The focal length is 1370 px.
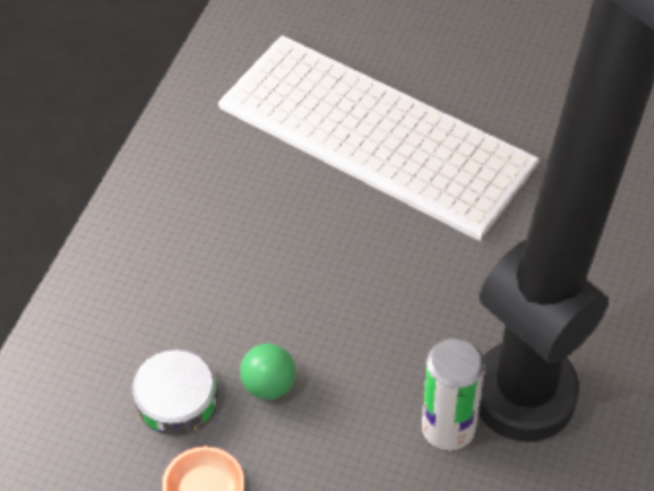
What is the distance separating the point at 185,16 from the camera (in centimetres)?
285.3

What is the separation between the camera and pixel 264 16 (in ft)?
5.649

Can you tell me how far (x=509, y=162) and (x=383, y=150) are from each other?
0.469 ft

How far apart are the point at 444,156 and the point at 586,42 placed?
1.841 feet

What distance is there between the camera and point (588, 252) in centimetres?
115.7

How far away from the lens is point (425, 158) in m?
1.561

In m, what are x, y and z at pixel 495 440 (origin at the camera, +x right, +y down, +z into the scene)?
(0.169, 0.195, 1.370)

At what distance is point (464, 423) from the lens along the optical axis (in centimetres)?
131.8

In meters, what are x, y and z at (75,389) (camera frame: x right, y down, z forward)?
(-0.261, 0.150, 1.412)

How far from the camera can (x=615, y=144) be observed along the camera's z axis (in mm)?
1054

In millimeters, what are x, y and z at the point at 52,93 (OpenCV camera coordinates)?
(-552, -306, 2736)

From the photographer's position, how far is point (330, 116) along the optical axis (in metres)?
1.600

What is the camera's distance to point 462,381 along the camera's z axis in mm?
1257

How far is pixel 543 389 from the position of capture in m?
1.326
